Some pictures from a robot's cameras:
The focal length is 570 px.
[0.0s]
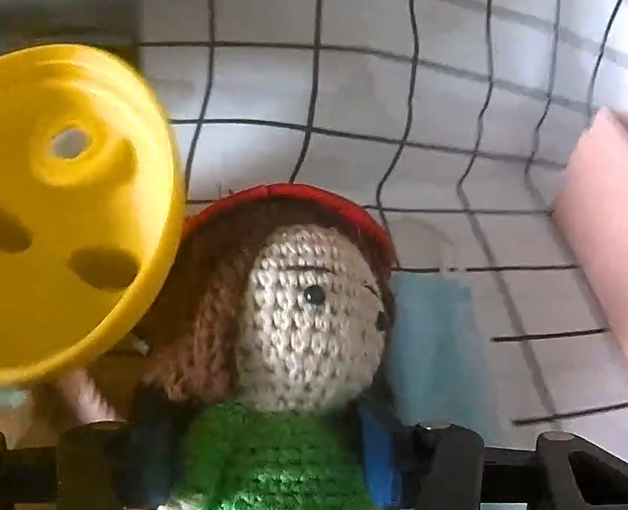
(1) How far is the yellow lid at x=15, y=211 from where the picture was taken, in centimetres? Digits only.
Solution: 13.3
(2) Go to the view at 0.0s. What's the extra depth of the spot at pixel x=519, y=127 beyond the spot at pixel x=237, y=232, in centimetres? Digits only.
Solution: 14.2
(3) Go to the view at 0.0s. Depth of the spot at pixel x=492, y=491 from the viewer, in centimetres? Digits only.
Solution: 8.8
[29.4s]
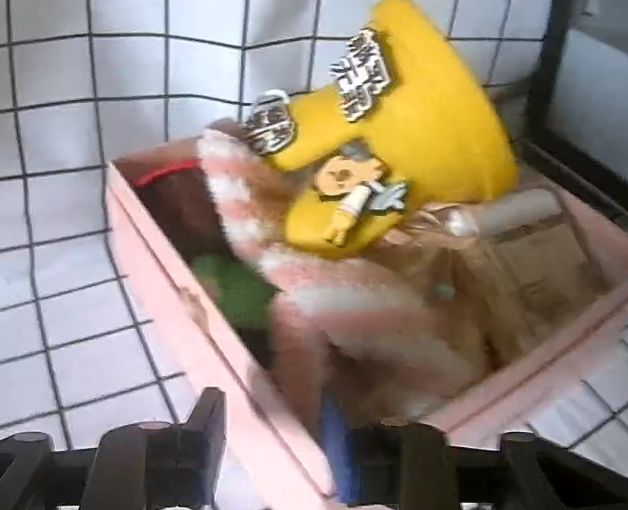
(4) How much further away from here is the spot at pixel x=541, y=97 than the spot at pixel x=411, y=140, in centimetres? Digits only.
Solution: 20.2
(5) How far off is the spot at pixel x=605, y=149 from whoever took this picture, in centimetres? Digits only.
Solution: 36.5
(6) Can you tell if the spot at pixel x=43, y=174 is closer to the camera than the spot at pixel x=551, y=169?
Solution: yes
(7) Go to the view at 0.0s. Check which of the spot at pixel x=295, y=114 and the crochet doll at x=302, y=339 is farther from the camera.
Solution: spot at pixel x=295, y=114
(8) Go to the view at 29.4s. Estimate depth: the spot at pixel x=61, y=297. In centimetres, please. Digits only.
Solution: 25.5
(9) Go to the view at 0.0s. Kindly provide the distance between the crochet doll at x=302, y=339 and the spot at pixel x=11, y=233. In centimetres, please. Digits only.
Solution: 8.2
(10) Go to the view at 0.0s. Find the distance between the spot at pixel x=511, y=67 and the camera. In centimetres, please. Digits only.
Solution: 25.9
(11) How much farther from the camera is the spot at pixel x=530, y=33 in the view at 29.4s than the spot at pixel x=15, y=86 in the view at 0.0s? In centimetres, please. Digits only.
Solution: 26.4
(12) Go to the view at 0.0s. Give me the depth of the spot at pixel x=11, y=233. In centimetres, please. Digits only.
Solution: 13.3
